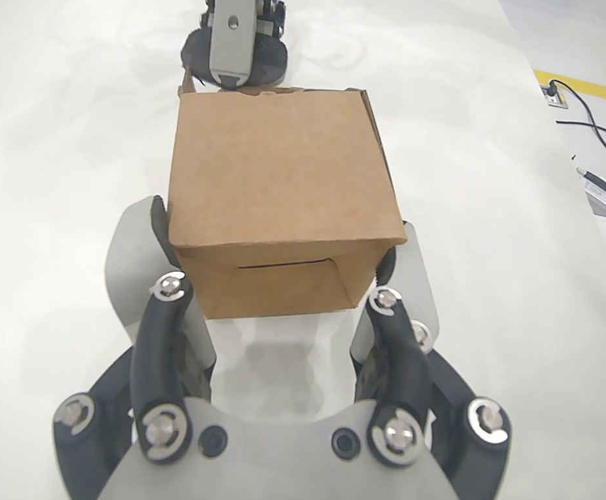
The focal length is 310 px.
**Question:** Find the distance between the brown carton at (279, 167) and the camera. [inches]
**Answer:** 4.4

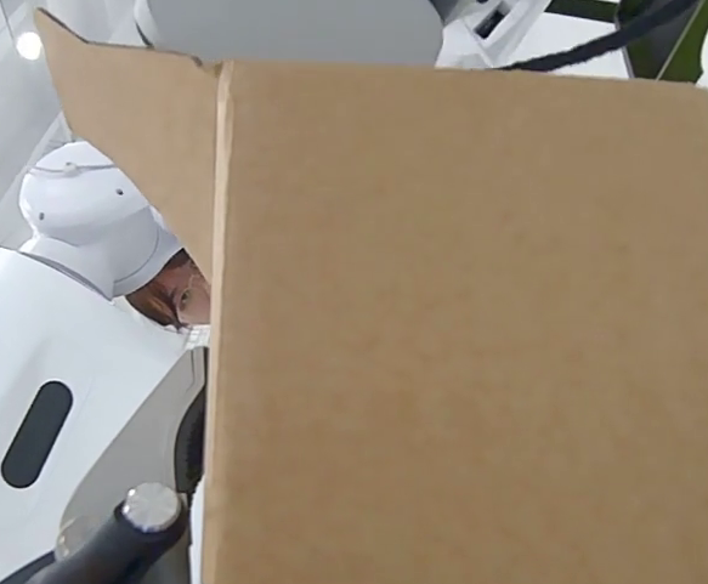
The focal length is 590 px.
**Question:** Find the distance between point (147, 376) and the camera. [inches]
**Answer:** 15.2

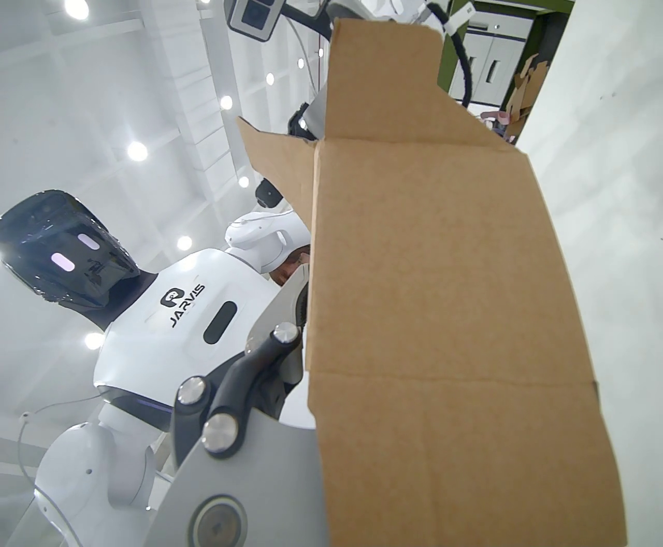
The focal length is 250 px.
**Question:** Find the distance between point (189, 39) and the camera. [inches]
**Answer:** 143.5

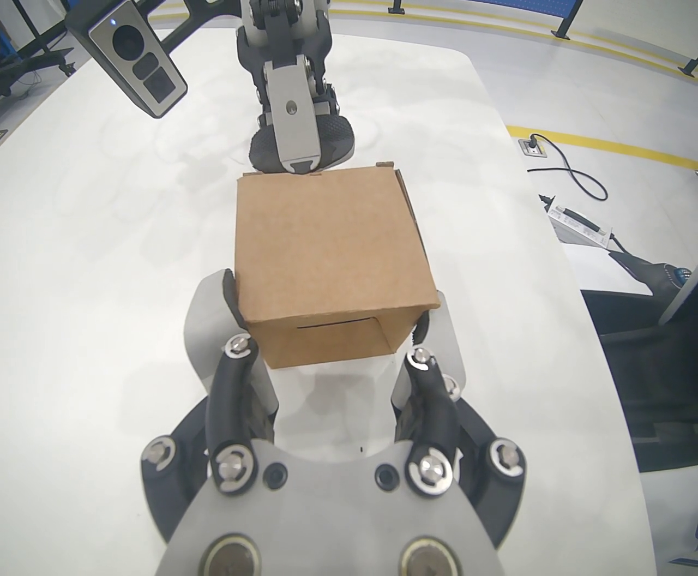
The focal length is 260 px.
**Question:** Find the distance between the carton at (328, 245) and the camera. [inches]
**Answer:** 4.6

